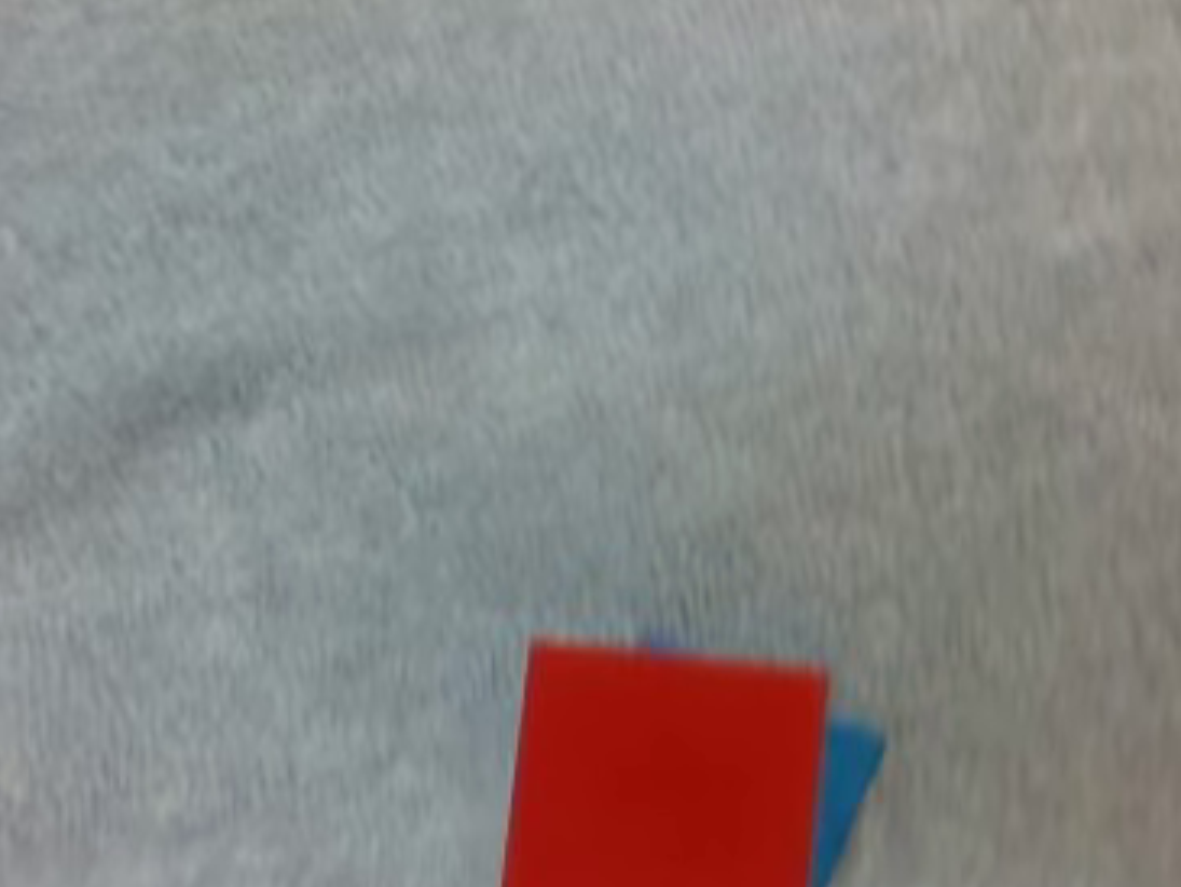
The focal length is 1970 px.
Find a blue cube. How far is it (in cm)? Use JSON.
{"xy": [846, 785], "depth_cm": 31.5}
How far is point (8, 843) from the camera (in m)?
0.33
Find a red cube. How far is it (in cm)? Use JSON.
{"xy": [668, 807], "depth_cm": 25.4}
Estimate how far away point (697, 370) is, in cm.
33.7
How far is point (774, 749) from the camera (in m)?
0.25
